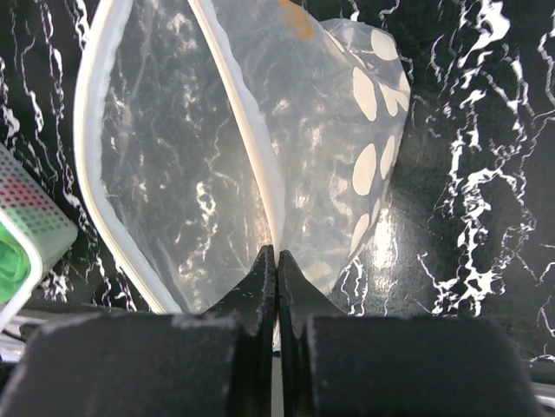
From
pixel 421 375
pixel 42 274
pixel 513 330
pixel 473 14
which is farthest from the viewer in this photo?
pixel 42 274

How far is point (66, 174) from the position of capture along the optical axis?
48.2 cm

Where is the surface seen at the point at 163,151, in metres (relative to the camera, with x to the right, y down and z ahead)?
(-0.143, -0.074, 0.413)

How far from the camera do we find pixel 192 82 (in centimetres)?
38.0

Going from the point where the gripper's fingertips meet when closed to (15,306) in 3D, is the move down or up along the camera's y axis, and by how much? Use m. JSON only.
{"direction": "down", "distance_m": 0.101}

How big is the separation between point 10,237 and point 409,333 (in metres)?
0.514

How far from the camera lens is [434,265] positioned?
0.375m

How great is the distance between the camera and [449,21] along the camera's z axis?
0.309 metres

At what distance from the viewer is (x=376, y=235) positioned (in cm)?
38.3

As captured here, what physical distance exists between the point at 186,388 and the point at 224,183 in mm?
384

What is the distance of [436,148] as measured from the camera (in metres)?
0.341

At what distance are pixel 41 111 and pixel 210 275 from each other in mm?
327

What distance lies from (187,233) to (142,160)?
0.106 metres

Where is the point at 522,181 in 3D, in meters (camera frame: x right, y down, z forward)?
(0.236, -0.030, 0.329)

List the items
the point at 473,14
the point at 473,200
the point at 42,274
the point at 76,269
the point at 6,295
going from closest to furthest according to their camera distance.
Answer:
1. the point at 473,14
2. the point at 473,200
3. the point at 42,274
4. the point at 6,295
5. the point at 76,269

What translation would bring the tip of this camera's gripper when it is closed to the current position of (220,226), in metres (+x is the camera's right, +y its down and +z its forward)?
(-0.073, -0.002, 0.275)

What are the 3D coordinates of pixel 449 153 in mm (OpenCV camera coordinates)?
(170, -59, 339)

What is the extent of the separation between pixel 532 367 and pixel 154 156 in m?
0.501

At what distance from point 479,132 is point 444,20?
0.358ft

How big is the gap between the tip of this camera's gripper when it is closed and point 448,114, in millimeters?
271

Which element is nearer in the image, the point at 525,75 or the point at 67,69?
the point at 525,75

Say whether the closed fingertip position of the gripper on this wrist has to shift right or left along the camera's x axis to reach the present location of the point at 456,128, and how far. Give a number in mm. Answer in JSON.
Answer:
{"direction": "right", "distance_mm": 174}

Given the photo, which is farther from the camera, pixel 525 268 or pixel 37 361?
pixel 525 268

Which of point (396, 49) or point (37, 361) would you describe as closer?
point (37, 361)

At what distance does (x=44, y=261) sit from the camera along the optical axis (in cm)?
41.4

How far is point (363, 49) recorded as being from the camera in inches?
13.32

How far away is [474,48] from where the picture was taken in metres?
0.309
